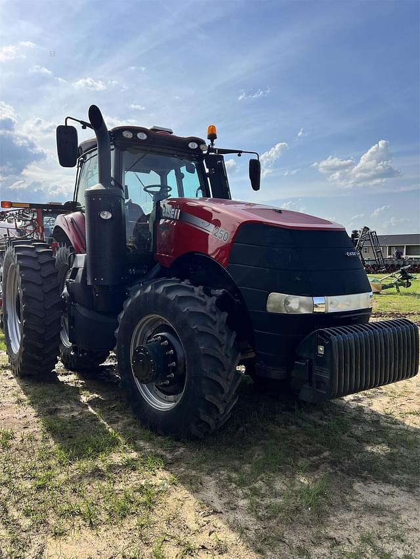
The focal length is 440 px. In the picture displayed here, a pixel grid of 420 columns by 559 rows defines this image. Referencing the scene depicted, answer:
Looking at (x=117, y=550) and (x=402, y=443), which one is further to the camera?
(x=402, y=443)

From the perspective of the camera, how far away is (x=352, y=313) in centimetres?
327

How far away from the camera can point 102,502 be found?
247 cm

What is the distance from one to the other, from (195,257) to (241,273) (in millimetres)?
685

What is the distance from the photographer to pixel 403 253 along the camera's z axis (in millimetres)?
47938

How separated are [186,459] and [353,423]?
159 cm

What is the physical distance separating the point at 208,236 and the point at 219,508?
1.88 m

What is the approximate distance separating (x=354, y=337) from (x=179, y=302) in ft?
3.95

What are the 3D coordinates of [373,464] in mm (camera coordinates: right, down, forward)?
(1128, 1279, 3000)

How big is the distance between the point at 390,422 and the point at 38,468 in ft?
9.38

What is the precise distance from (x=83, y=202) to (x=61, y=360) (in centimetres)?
198

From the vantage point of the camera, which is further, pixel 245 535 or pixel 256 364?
pixel 256 364

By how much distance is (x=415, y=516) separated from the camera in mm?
2418

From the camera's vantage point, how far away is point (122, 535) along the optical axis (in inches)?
86.6

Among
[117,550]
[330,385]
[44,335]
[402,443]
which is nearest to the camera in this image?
[117,550]

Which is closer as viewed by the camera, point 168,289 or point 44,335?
point 168,289

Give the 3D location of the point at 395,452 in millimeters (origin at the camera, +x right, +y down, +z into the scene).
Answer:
(1366, 1276, 3209)

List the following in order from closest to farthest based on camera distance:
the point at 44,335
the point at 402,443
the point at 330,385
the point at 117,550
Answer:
1. the point at 117,550
2. the point at 330,385
3. the point at 402,443
4. the point at 44,335

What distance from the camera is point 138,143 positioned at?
14.0 ft

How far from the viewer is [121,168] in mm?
4172

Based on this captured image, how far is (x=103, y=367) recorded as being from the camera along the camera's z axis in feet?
17.9

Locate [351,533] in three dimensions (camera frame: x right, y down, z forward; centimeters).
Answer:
(73, 131, 225)

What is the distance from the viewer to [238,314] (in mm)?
3537
